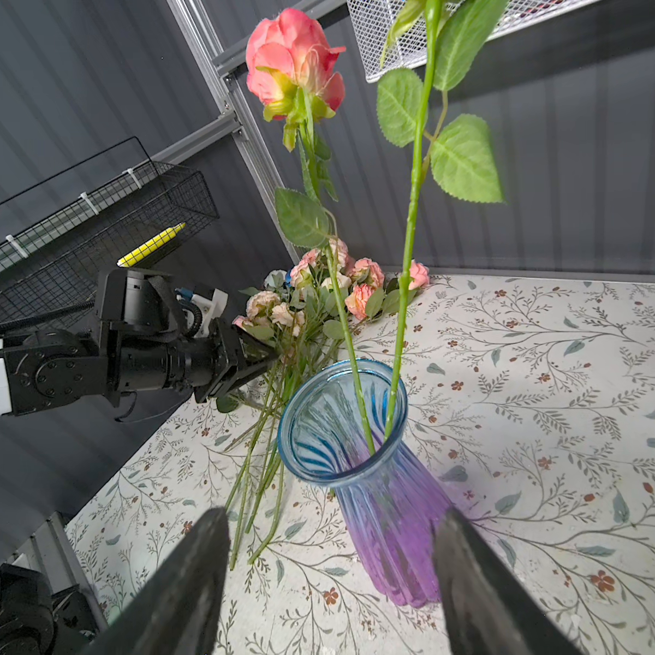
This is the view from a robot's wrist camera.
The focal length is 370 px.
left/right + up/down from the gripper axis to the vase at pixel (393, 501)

You'd move 4.8cm to the right and 15.0cm down.

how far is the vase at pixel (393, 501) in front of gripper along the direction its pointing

Still 12.6cm.

